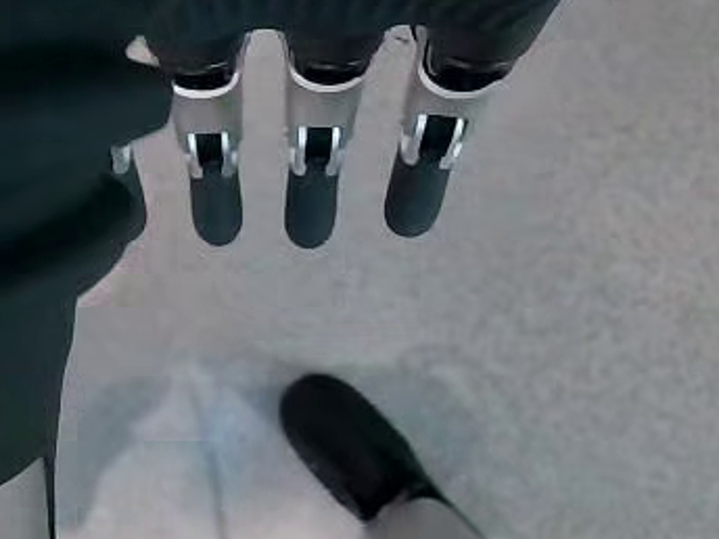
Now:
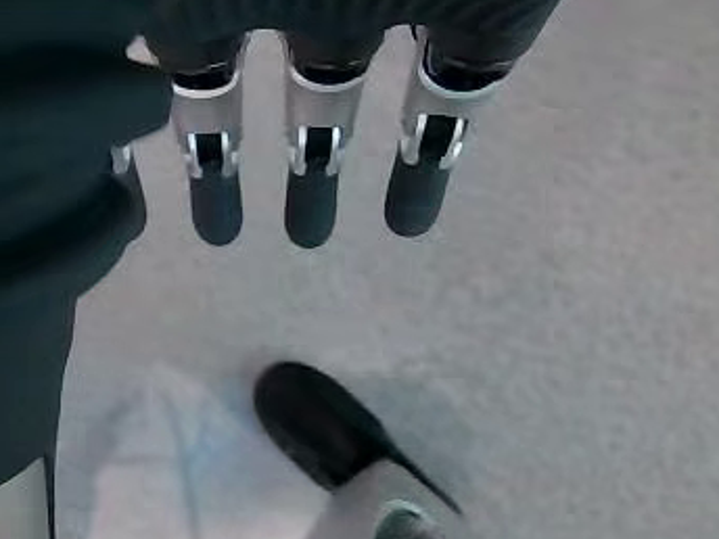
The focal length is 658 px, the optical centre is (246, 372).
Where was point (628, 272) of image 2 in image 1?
[683, 312]
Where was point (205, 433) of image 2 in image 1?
[228, 440]
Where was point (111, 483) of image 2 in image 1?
[128, 483]
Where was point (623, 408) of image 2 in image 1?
[666, 453]
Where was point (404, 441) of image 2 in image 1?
[432, 467]
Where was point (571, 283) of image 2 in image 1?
[622, 318]
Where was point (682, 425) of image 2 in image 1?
out of view
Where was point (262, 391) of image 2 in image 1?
[290, 404]
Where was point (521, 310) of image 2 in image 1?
[567, 342]
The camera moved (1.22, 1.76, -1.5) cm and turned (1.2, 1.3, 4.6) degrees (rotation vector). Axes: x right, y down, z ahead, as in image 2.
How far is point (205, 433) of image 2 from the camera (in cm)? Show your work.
Match in image 1: (228, 440)
Lens distortion: small
Corrected for the turn = (228, 440) rotated by (-1.2, -1.3, -4.6) degrees = (219, 456)
Shift in y = 456 - 433 = 23 px
Pixels from centre = 456 - 372 = 84 px
Depth = (focal length × move down - pixels from centre × move ahead) / shift = (658 × 1.76 - 84 × (-1.5)) / 23 = (1158.08 - (-126)) / 23 = 1284.08 / 23 = 55.8 cm
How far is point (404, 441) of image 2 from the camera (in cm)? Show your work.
Match in image 1: (432, 467)
Lens distortion: small
Corrected for the turn = (432, 467) rotated by (-1.2, -1.3, -4.6) degrees = (424, 466)
Shift in y = 466 - 441 = 25 px
Pixels from centre = 466 - 372 = 94 px
Depth = (focal length × move down - pixels from centre × move ahead) / shift = (658 × 1.76 - 94 × (-1.5)) / 25 = (1158.08 - (-141)) / 25 = 1299.08 / 25 = 52.0 cm
